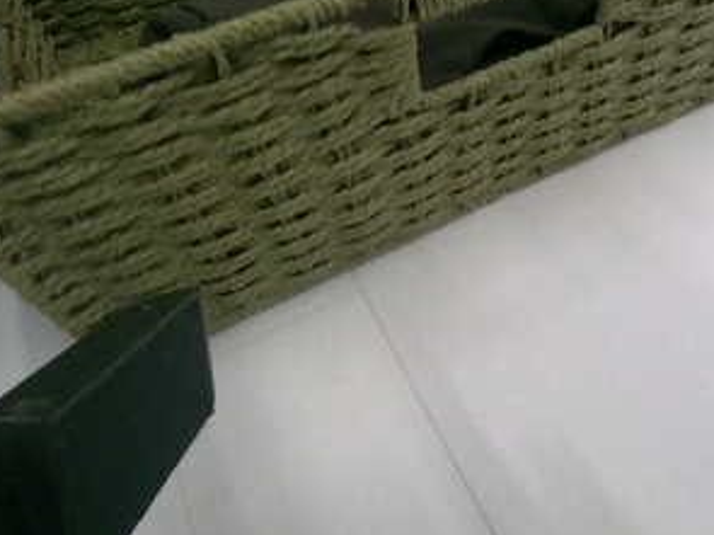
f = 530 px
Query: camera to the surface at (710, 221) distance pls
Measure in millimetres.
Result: 227 mm
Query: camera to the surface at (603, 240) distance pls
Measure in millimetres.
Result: 229 mm
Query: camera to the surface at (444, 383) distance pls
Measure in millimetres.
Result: 204 mm
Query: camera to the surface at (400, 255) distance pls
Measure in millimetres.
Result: 241 mm
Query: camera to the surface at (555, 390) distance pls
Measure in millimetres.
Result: 195 mm
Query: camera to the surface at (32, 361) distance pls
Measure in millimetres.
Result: 239 mm
